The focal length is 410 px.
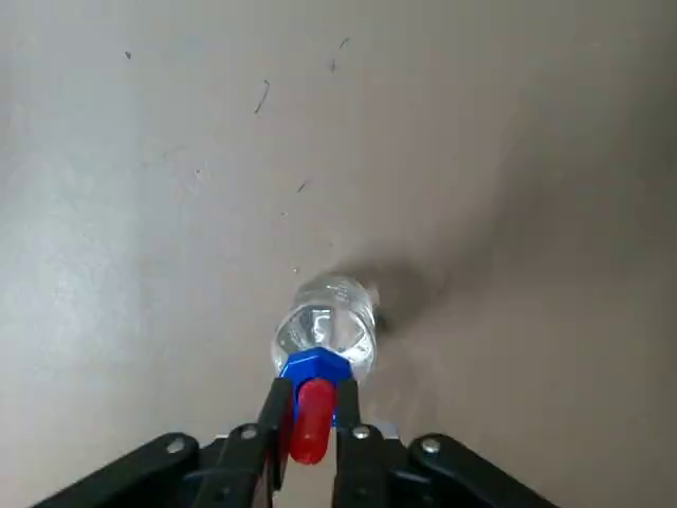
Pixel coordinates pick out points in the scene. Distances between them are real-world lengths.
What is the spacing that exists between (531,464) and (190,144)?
32.5 cm

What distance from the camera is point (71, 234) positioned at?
27.3 cm

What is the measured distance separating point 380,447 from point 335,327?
11.1cm

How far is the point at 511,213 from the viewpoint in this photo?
0.260 metres

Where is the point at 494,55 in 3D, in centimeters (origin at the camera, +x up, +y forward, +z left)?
(11.9, 24.1, -9.2)

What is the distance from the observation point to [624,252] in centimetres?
26.3

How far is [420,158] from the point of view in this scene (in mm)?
255

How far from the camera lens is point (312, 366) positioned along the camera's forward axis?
17.1 cm

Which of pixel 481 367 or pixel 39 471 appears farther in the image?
pixel 39 471

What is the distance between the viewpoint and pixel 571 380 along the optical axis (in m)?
0.282

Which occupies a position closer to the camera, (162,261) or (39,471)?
(162,261)

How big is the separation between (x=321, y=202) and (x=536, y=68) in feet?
0.500

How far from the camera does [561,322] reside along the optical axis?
0.273 metres

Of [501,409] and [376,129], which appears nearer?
[376,129]

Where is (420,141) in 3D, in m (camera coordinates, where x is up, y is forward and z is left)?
(0.071, 0.253, -0.050)

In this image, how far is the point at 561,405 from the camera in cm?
28.6

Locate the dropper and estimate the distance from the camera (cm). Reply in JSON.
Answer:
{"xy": [317, 365], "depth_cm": 17.1}

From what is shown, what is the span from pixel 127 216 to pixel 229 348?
4.40 inches
